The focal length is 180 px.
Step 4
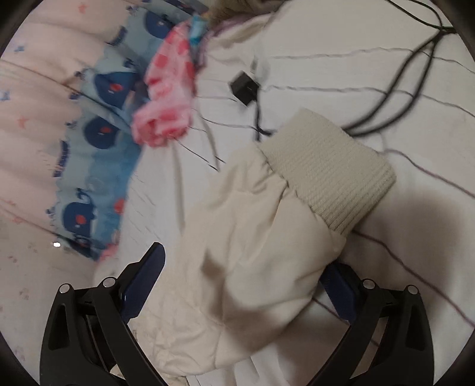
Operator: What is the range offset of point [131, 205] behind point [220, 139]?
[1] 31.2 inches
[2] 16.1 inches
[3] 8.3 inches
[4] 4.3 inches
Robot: [2] 16.1 inches
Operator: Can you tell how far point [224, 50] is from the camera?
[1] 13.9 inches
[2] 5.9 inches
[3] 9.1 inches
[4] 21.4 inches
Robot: [1] 13.9 inches
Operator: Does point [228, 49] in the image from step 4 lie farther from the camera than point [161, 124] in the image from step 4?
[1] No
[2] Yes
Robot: [1] No
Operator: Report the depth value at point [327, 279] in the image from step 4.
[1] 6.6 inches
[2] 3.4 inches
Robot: [2] 3.4 inches
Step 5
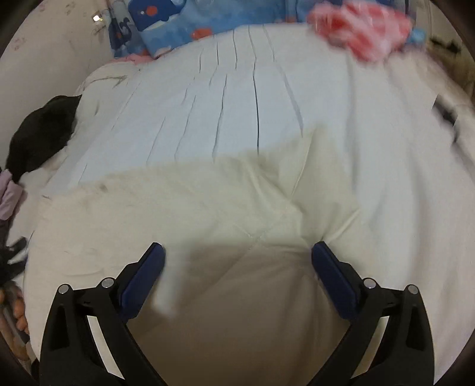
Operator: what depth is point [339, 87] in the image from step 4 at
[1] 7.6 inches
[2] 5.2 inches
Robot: [2] 5.2 inches
